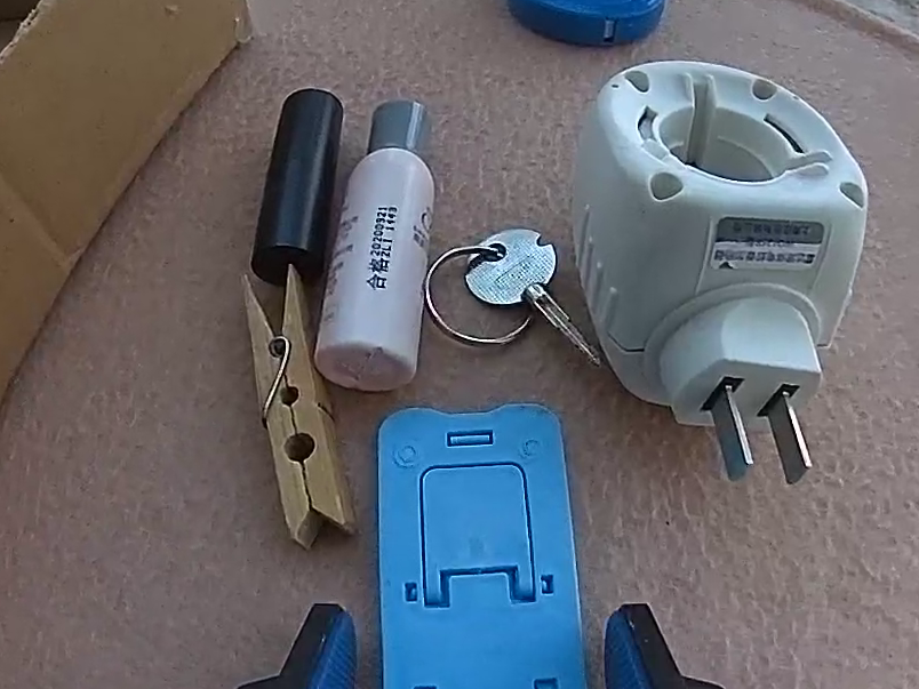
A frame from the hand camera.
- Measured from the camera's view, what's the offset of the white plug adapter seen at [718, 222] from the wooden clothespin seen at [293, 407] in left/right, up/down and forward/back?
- 2.9 in to the right, 1.1 in up, 1.2 in back
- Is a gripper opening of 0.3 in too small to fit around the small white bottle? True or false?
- true
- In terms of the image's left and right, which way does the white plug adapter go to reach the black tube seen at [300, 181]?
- left
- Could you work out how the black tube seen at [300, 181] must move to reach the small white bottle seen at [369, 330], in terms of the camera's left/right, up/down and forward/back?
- 0.8 in to the right, 1.5 in down, 0.8 in back
